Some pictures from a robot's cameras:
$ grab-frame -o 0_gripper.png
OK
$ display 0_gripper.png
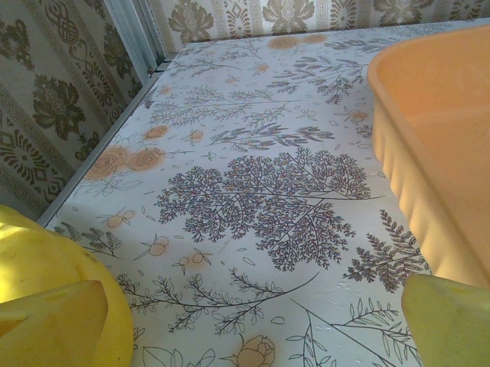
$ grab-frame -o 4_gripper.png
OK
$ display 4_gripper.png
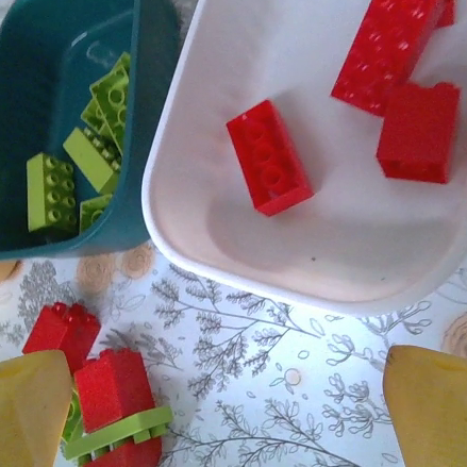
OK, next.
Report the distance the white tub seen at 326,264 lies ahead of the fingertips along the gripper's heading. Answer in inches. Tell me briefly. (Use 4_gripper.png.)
5.1 in or so.
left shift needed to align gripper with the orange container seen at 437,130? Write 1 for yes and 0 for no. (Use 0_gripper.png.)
0
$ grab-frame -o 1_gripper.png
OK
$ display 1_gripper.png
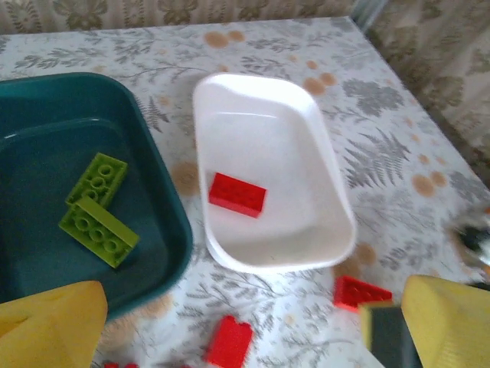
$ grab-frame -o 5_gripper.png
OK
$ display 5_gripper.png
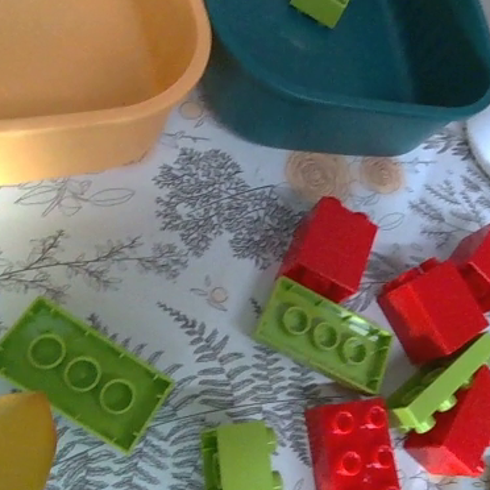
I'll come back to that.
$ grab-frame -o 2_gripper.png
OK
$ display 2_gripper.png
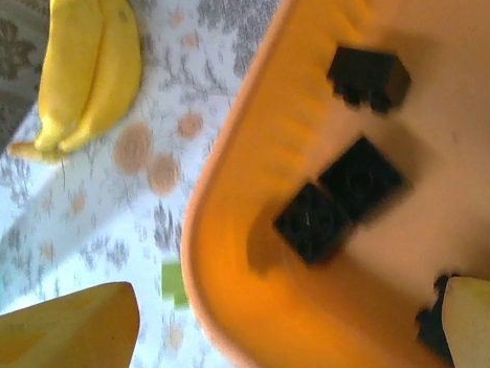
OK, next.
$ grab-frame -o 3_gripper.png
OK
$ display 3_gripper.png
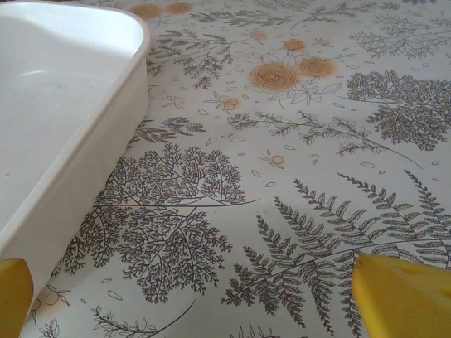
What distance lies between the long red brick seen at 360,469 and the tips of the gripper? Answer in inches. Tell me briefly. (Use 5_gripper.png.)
Around 5.3 in, I'd say.
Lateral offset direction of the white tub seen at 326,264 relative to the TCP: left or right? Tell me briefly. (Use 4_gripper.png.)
I'd say right.
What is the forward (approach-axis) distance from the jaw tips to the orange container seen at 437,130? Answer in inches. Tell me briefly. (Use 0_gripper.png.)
5.9 in or so.
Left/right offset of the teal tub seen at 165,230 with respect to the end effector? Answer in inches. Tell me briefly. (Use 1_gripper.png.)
Roughly 3.5 in to the left for the teal tub seen at 165,230.
